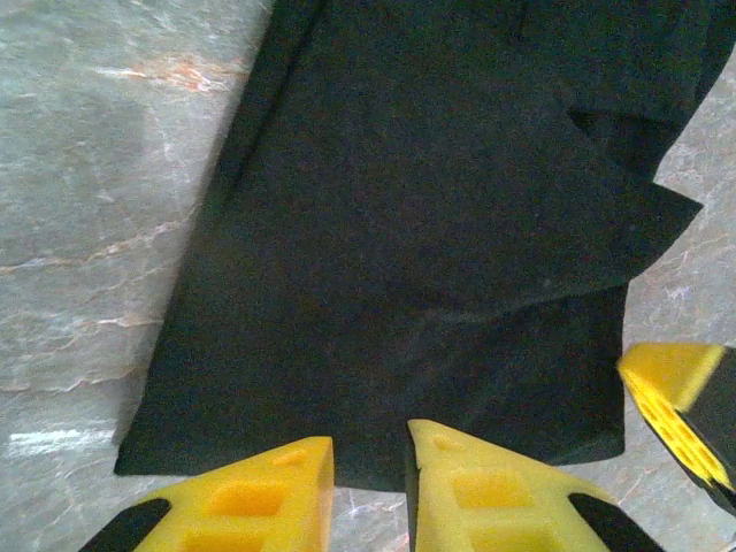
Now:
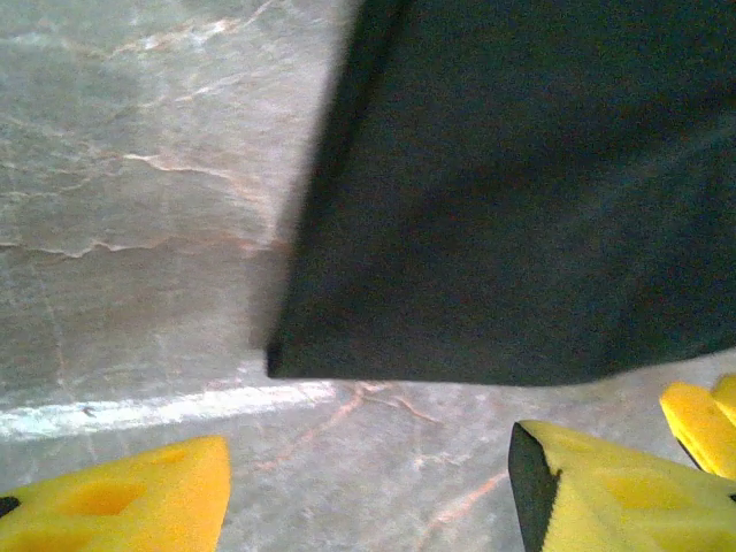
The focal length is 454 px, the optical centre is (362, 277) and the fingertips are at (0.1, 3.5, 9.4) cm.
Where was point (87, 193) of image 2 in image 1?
[73, 349]
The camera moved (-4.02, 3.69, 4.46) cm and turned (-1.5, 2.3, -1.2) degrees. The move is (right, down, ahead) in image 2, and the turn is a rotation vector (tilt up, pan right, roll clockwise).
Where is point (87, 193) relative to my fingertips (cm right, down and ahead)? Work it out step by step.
Same point in image 1: (73, 349)
Lens distortion: small
Without the rotation = (73, 349) rotated by (1.5, -2.3, 1.2) degrees = (46, 332)
Shift in y = 332 - 193 = 139 px
Pixels from centre = 332 - 277 = 55 px
Depth = (focal length * move down - pixels from centre * move ahead) / shift = (454 * 3.69 - 55 * 4.46) / 139 = (1675.26 - 245.3) / 139 = 1429.96 / 139 = 10.3 cm
Right of the camera = (x - centre x) * depth / focal length = (87 - 362) * 10.3 / 454 = -6.2 cm
Down from the camera = (y - centre y) * depth / focal length = (193 - 277) * 10.3 / 454 = -1.9 cm
Offset = (right, down, depth) - fingertips = (-6.2, -1.9, 10.3) - (0.1, 3.5, 9.4) = (-6.3, -5.4, 0.9) cm
Would closing now pinch that exact spot? no
